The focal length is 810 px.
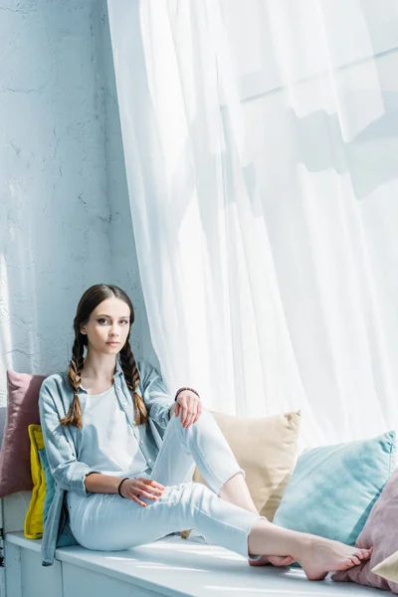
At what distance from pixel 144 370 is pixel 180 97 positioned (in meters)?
1.04

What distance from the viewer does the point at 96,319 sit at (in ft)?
9.25

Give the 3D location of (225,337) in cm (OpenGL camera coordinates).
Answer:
(9, -14, -285)

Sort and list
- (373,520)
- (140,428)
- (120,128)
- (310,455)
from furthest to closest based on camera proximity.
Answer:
(120,128) → (140,428) → (310,455) → (373,520)

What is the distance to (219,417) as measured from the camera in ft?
8.82

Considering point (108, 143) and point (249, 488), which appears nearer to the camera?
point (249, 488)

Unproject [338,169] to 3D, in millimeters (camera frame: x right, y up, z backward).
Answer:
(405, 373, -2354)

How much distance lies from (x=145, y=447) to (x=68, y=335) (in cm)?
78

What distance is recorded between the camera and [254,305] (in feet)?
8.57

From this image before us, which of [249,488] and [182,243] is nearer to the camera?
[249,488]

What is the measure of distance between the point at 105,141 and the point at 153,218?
2.02 feet

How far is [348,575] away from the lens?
1.92 metres

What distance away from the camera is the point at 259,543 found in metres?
2.05

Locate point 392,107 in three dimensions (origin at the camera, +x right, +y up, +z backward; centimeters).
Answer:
(53, 52, -221)

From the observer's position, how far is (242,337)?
271 cm

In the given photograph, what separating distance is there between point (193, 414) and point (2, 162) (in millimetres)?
1411

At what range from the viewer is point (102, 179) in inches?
139

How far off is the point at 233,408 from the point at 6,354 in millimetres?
962

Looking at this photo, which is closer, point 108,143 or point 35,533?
point 35,533

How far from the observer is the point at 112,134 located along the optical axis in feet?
11.5

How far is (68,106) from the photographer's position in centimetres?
346

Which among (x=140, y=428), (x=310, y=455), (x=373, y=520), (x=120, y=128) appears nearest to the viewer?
(x=373, y=520)

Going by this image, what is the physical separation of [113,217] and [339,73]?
1438 millimetres
